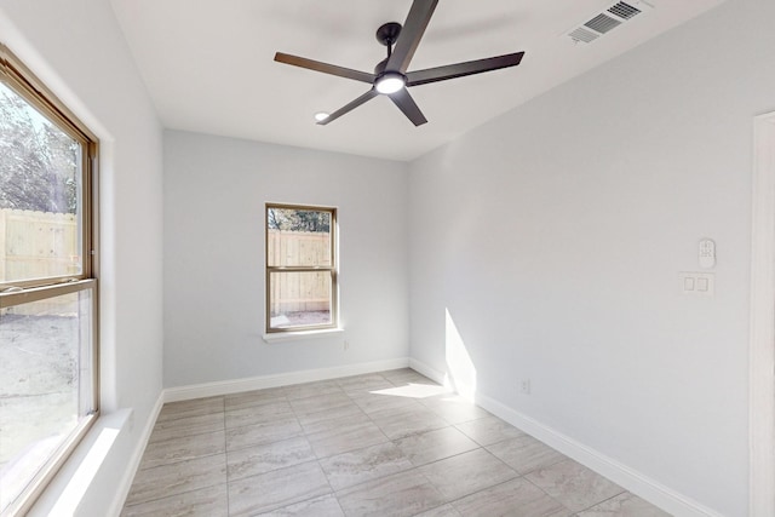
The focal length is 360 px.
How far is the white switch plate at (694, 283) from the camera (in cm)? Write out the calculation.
Edge pixels: (678, 281), (714, 283)
True span ~ 19.2 cm
Span in pixels = sqrt((714 - 678)**2 + (283 - 281)**2) = 36 px
Depth = focal length * true span / span in pixels = 360 * 19.2 / 36 = 192.0 cm
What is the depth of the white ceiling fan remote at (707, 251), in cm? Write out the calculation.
Edge pixels: (707, 238), (707, 268)
True span ~ 15.8 cm
Span in pixels = 268 - 238 = 30 px
Depth = focal length * true span / span in pixels = 360 * 15.8 / 30 = 189.6 cm
